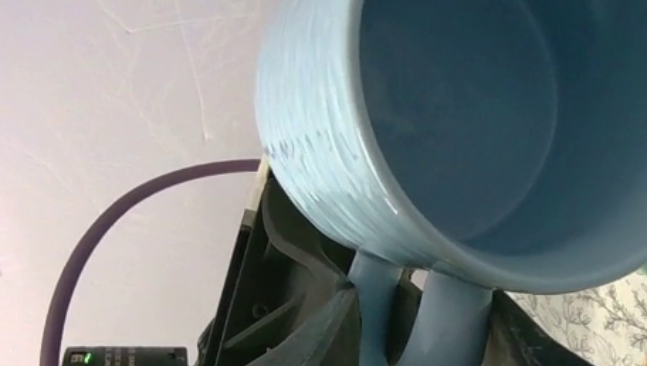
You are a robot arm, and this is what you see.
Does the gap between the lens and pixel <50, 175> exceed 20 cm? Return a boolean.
True

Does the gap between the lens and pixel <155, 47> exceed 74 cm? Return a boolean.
False

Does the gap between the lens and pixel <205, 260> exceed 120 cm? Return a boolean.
False

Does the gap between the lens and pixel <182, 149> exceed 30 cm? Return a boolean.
True

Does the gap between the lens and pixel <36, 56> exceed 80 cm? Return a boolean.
False

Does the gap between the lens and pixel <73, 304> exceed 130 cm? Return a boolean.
False

